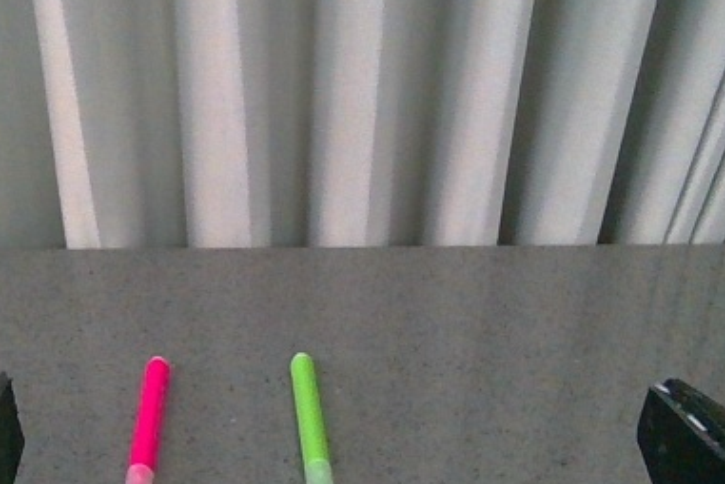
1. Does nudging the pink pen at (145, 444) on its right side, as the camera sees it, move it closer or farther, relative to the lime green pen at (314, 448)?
farther
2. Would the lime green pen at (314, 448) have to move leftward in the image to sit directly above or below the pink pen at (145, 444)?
yes
